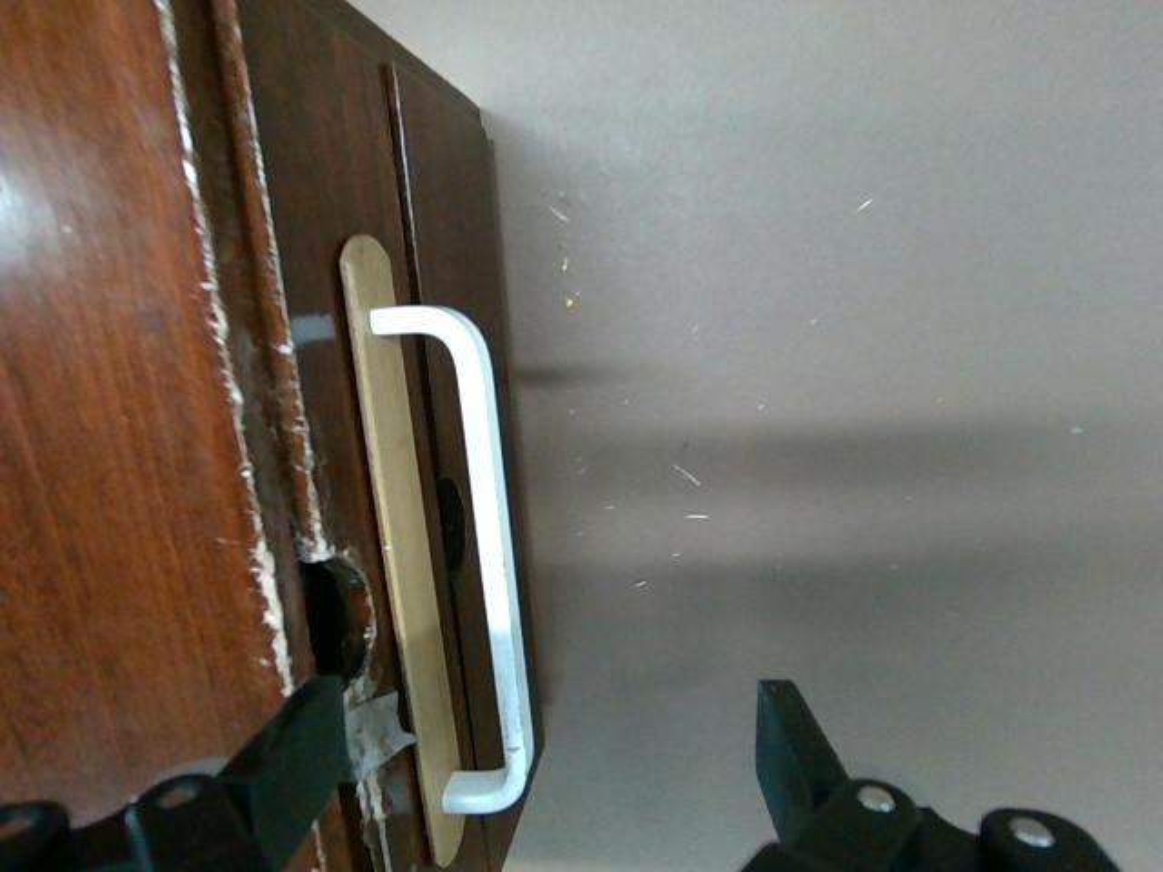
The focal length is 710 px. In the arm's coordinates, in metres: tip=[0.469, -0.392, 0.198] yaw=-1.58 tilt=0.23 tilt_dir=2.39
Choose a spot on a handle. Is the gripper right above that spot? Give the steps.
Handle: pixel (487, 547)
Spot straight below the gripper: (629, 464)
Gap right in the picture ≈ -0.025 m
Gap up in the picture ≈ 0.022 m, after correcting for the viewing angle (in raw pixels, the point is below the landing spot)
Picture right, in the arm's axes = (cos(yaw), sin(yaw)) = (cos(-1.58), sin(-1.58)) = (-0.009, -1.000)
Picture up, in the arm's axes = (-sin(yaw), cos(yaw)) = (1.000, -0.009)
Move = gap right × picture right + gap up × picture up = -0.025 × (-0.009, -1.000) + 0.022 × (1.000, -0.009) = (0.022, 0.025) m
Goal = tip + move = (0.469, -0.392) + (0.022, 0.025) = (0.491, -0.367) m
Length of the move = √(0.022² + 0.025²) = 0.033 m
Lined up (within 0.02 m)? 0.033 ≥ 0.02, so no
